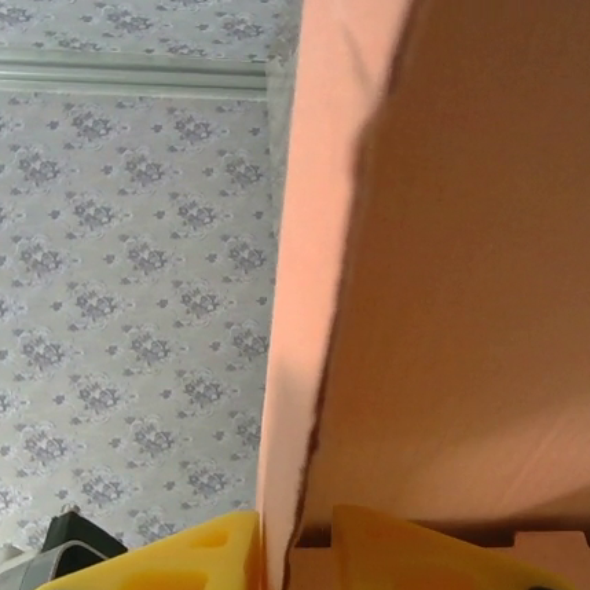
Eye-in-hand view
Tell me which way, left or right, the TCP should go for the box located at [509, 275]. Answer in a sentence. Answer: For alignment with the box located at [509, 275], the direction of travel is right.
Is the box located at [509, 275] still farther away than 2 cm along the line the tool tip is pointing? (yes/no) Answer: no
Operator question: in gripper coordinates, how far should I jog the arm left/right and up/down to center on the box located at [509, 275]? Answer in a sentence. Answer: The in-plane displacement from the gripper axis to the box located at [509, 275] amounts to 3.2 cm to the right and 4.5 cm up.
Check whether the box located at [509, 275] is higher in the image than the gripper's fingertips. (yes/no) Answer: Yes.
